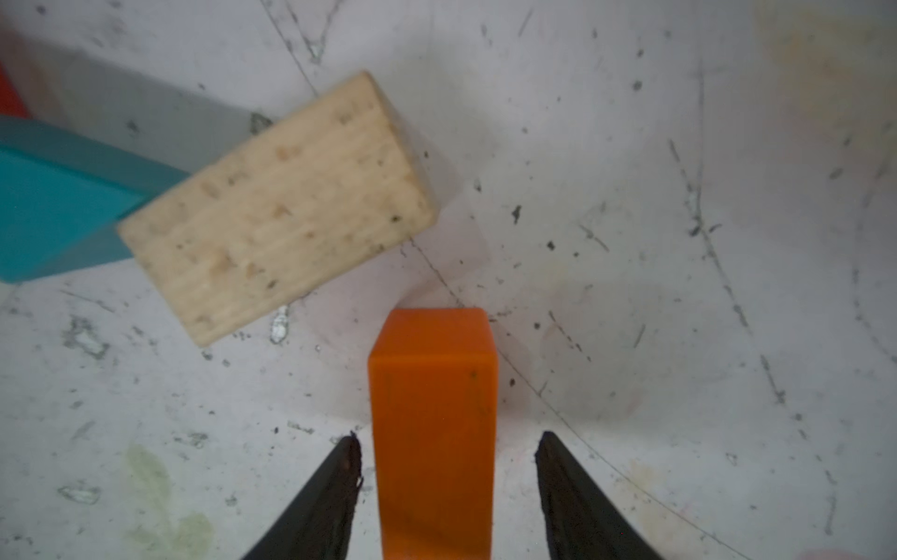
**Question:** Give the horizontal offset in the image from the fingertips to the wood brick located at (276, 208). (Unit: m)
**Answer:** Probably 0.034 m left.

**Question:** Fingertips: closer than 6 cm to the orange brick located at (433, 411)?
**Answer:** yes

